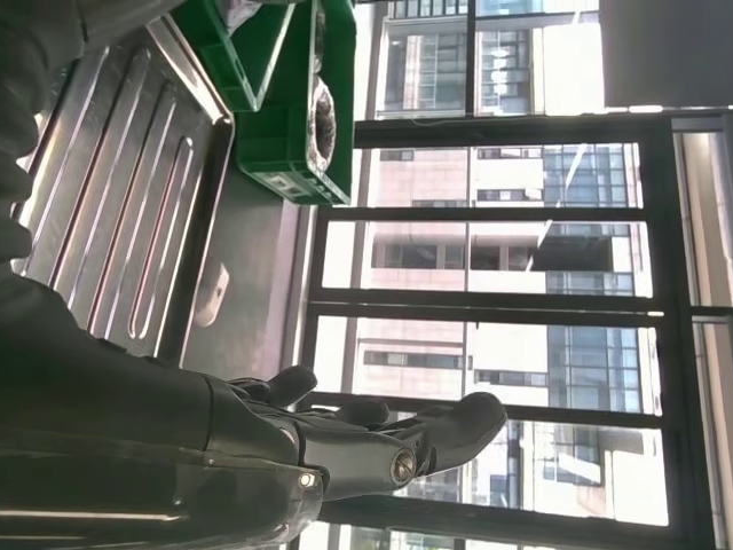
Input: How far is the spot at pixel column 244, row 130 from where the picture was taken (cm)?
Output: 70.7 centimetres
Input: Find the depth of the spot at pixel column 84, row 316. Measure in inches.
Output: 14.0 inches
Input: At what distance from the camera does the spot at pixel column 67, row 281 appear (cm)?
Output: 34.1 centimetres
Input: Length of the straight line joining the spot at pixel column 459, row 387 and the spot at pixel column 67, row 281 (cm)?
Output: 288.5 centimetres
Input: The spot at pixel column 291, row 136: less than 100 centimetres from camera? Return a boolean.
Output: True
